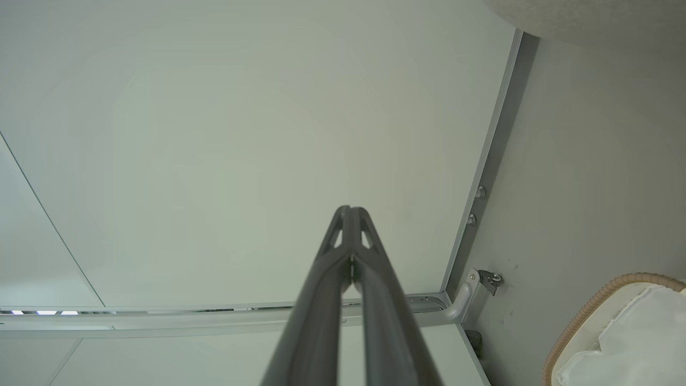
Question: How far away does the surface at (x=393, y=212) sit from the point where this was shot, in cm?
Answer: Somewhere near 75.0 centimeters.

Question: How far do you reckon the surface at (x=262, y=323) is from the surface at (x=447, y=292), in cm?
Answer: Close to 68.0 centimeters.

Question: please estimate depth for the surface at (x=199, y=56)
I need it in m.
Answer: It's 0.523 meters away.

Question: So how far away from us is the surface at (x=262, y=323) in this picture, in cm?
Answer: It's roughly 79.5 centimeters from the lens.

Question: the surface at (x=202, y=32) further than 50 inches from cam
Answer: No

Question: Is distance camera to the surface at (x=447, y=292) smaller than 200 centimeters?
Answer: Yes

